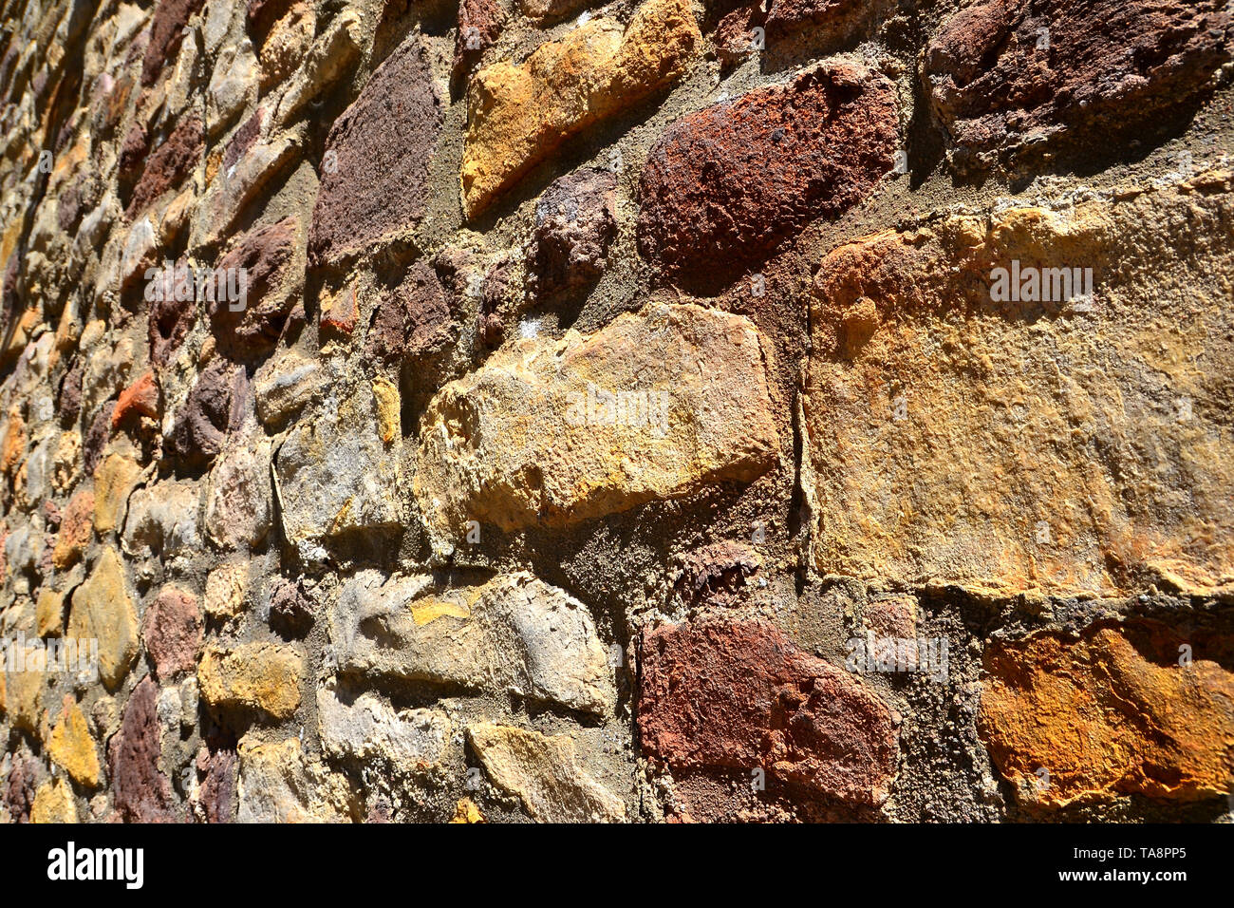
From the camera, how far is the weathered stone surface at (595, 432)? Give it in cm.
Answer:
approximately 81.1 cm
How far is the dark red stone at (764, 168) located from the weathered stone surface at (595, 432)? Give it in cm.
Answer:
approximately 19.2 cm
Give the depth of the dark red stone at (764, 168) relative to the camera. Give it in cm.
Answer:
approximately 75.7 cm
